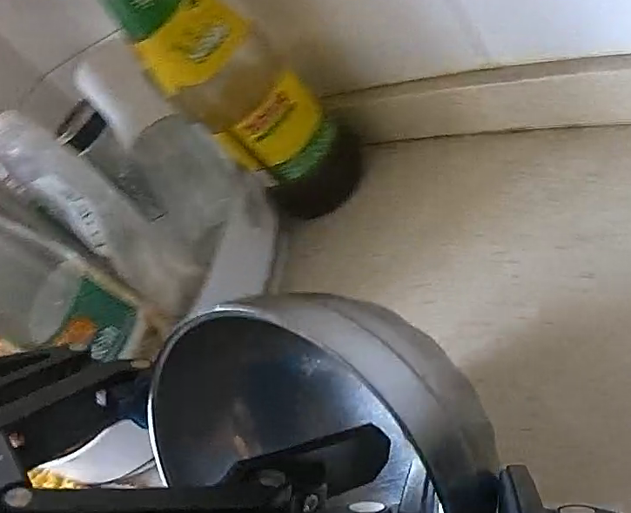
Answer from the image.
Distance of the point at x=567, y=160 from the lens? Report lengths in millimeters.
It's about 365 mm away.
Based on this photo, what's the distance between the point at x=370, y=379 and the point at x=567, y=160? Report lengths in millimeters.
About 286 mm, straight-line.
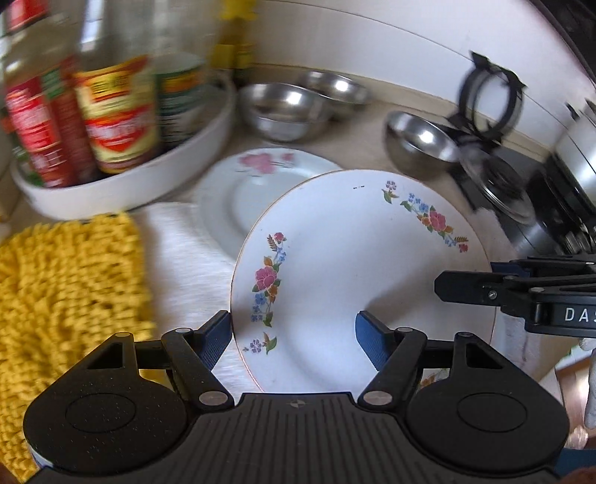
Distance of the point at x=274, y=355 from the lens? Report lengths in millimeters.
It's about 142 mm away.
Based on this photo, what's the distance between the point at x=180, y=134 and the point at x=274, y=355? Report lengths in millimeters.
About 236 mm, straight-line.
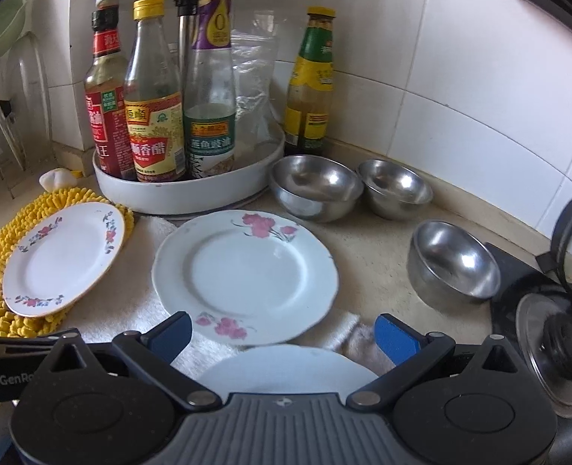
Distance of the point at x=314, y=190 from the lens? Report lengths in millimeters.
It's about 367 mm away.
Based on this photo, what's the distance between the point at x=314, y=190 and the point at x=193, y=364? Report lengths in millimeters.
About 260 mm, straight-line.
